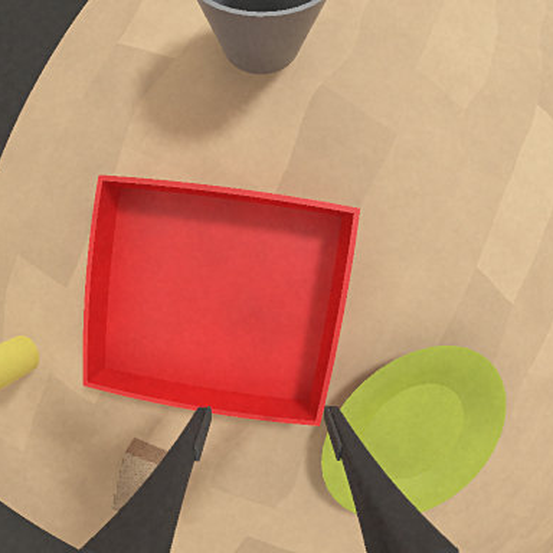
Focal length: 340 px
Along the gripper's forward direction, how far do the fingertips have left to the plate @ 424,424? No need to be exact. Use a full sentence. To be level with the plate @ 424,424, the gripper must still advance 9 cm.
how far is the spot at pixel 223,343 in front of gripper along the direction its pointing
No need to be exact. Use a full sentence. Ignoring sideways offset, the spot at pixel 223,343 is ahead of the fingertips along the approach axis by 8 cm.
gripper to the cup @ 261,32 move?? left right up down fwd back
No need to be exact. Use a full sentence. The fingertips will meet the cup @ 261,32 after a gripper-frame move of 0 cm to the left, 21 cm up and 2 cm forward.
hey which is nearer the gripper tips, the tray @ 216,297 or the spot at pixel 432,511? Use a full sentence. For the tray @ 216,297 versus the spot at pixel 432,511, the item nearer the tool tip is the tray @ 216,297.
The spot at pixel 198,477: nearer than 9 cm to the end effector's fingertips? Nope.
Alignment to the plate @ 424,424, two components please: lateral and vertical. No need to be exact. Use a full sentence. Centering the claw on the plate @ 424,424 means moving it 14 cm to the right and 7 cm down.
